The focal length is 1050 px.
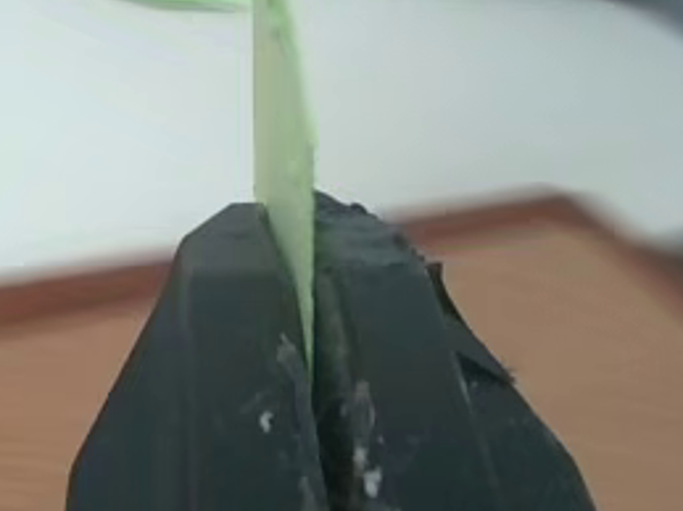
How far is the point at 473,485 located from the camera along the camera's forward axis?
0.064m

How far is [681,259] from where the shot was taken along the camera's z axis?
42.2 centimetres

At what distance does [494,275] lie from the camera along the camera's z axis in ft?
1.191

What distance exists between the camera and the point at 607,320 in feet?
1.196

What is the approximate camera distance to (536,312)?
355 mm

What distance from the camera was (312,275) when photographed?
3.09 inches

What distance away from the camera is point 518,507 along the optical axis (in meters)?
0.066

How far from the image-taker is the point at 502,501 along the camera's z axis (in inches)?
2.53
